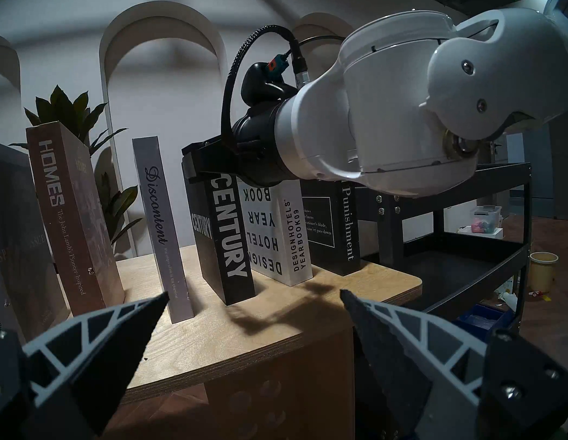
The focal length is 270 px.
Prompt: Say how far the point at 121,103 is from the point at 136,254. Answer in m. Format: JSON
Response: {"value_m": 1.0}

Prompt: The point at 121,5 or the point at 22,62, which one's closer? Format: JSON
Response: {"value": "point at 22,62"}

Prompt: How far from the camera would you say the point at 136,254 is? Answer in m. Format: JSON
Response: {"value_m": 1.7}

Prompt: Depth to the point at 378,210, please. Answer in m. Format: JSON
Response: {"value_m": 0.4}

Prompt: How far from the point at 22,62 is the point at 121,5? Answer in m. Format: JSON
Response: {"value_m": 0.7}

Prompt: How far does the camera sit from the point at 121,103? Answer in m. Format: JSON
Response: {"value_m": 1.6}

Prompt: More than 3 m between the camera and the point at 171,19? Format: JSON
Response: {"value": false}

